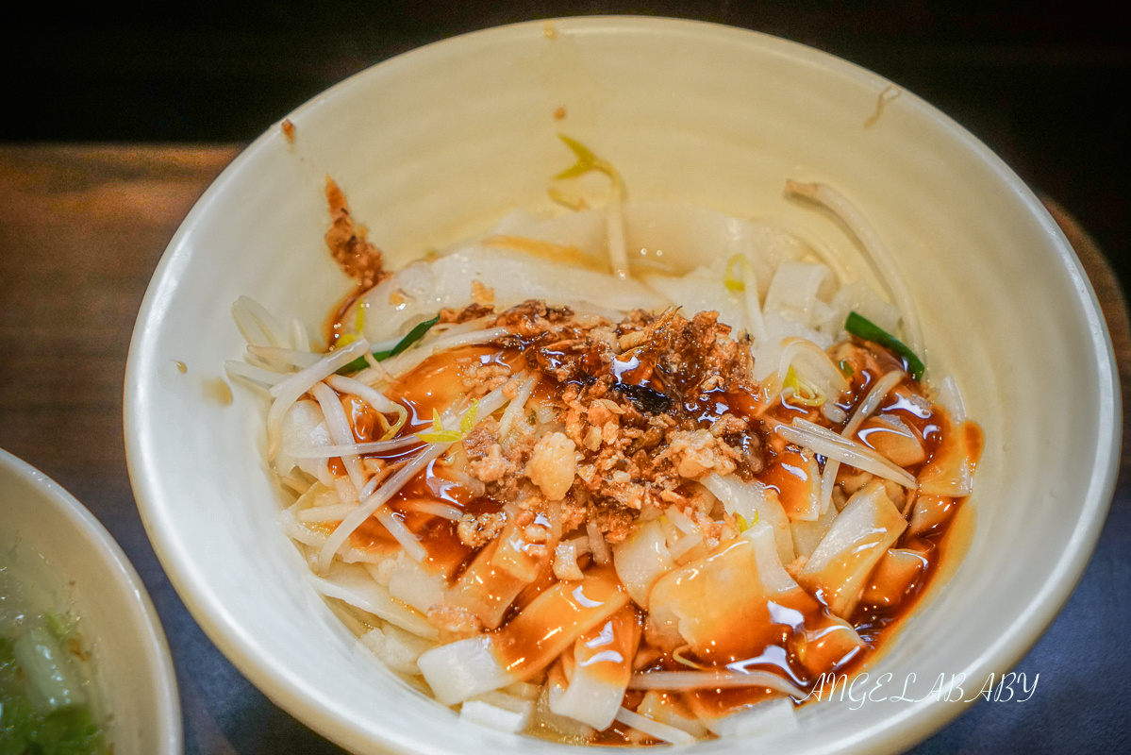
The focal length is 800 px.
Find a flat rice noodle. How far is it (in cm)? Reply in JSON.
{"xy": [499, 276], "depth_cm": 15.4}
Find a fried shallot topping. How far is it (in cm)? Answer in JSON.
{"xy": [618, 415], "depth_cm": 12.5}
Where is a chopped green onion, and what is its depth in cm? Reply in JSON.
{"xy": [396, 349], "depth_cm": 14.3}
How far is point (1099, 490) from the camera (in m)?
0.10
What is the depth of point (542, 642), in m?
0.11
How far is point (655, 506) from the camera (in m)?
0.12
